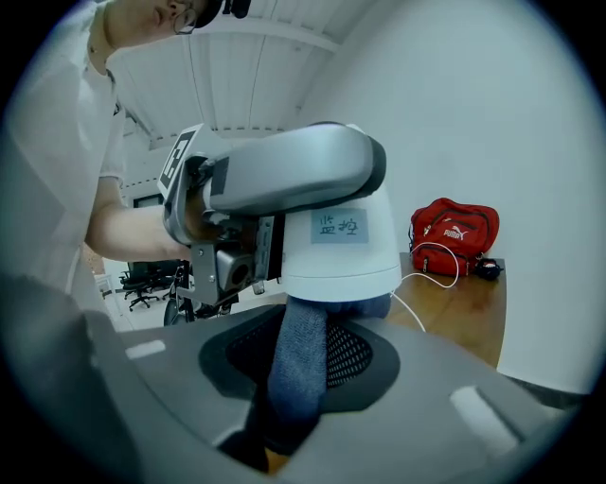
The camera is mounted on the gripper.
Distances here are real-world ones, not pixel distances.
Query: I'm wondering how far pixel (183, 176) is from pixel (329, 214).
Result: 118 mm
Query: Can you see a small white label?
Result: yes
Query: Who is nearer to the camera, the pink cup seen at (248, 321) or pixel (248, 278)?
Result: not visible
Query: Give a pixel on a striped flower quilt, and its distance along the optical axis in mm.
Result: not in view
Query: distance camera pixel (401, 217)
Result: 823 mm
